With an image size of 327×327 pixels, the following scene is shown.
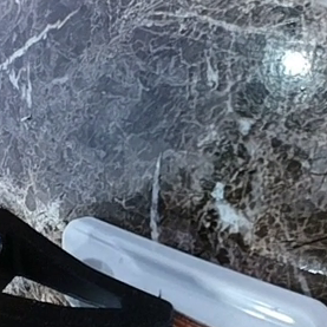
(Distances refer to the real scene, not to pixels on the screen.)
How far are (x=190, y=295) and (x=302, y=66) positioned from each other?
8.3cm

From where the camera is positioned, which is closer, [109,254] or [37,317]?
[37,317]

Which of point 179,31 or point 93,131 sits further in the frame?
point 93,131

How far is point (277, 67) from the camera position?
116 mm

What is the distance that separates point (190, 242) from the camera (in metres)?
0.147

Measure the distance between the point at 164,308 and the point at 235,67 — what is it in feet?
0.262

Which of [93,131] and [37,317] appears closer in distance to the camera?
[37,317]

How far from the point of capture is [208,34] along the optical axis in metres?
0.135

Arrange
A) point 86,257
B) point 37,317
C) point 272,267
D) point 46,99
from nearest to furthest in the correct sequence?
1. point 37,317
2. point 272,267
3. point 86,257
4. point 46,99

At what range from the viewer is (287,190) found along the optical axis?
0.117 metres

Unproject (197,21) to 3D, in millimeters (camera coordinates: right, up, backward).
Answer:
(12, 51, -139)

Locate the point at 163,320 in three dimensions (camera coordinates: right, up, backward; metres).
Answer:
(0.000, -0.046, -0.114)

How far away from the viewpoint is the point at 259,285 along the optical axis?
120mm

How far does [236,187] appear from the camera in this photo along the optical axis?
5.14 inches

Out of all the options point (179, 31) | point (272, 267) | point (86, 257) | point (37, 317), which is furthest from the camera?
point (86, 257)

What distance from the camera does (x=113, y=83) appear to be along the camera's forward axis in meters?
0.176

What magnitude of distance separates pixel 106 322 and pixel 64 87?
0.137 metres

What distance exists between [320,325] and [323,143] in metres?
0.051

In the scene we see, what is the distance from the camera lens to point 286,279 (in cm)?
11.8

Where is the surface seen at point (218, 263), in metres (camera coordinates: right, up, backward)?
(0.019, -0.035, -0.138)

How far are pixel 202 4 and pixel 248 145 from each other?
5.4 cm

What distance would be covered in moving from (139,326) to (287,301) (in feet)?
0.144

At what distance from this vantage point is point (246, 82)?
0.412 feet
